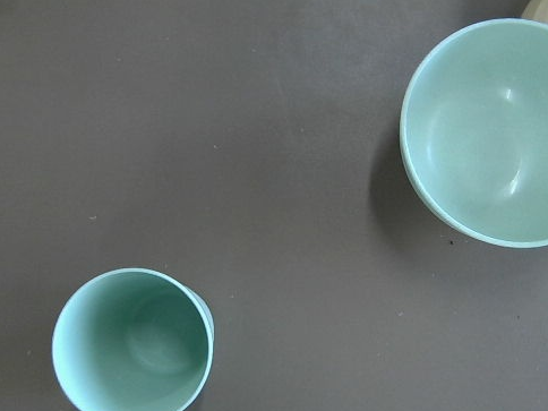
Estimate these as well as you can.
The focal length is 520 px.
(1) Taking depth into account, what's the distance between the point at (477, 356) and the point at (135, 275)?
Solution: 22.1 cm
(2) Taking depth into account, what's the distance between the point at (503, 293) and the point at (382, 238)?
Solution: 8.8 cm
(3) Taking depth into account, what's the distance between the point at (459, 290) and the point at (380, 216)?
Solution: 7.1 cm
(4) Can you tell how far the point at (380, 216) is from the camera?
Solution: 34.5 cm
